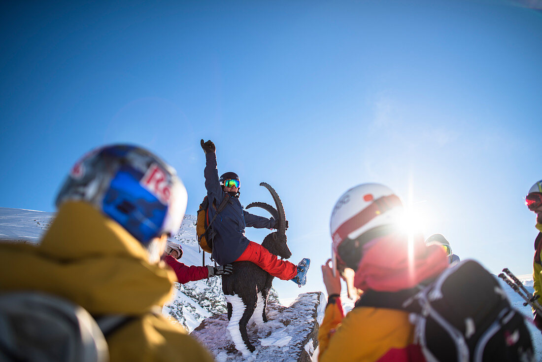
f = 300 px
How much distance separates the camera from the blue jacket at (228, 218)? 322.0cm
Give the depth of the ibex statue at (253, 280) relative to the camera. 318.1cm
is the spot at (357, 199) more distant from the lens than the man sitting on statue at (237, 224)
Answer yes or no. no
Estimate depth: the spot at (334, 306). 162.7cm
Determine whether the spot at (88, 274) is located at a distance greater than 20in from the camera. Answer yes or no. yes
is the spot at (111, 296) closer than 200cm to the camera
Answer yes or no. yes
